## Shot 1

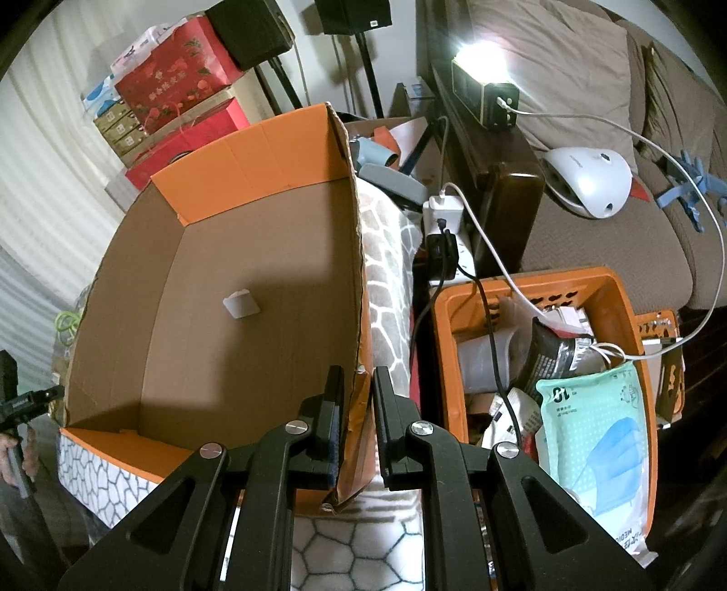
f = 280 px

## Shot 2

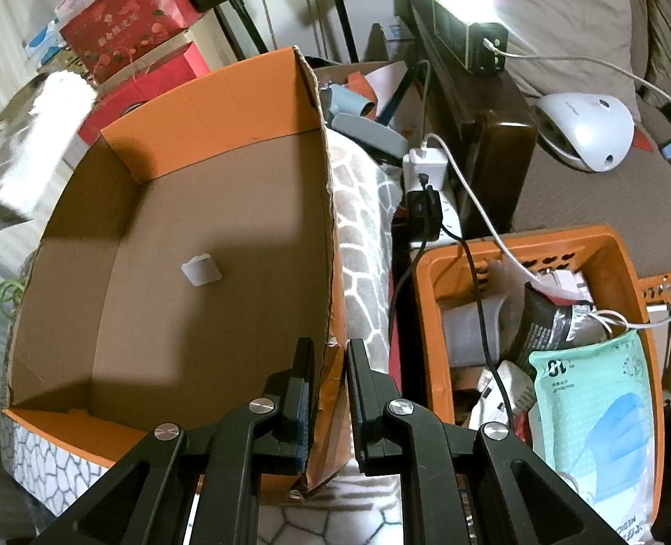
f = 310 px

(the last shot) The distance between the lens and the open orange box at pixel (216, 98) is 0.244m.
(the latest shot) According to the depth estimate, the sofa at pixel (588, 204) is 0.373m from the camera.
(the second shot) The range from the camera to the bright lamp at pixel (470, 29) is 0.263m.
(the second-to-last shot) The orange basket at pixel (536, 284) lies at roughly 0.251m from the camera.
